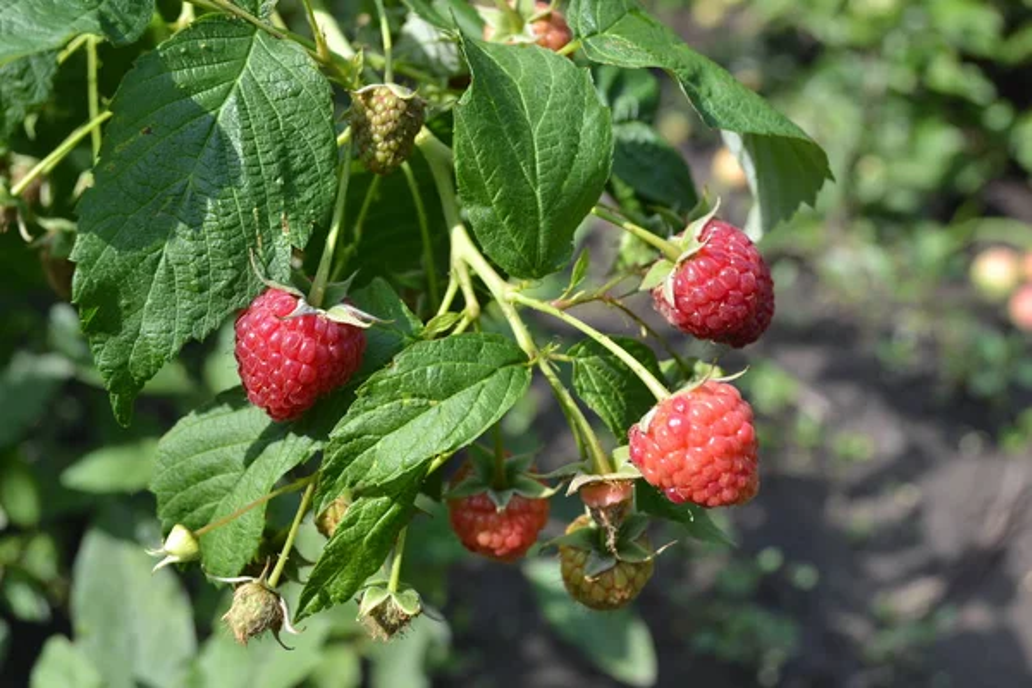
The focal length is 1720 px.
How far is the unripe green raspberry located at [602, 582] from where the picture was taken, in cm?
29.2cm
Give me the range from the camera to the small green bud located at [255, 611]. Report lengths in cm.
27.5cm
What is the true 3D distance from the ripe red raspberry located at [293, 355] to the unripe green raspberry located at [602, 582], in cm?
6.9cm
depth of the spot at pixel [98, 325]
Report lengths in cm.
26.3cm
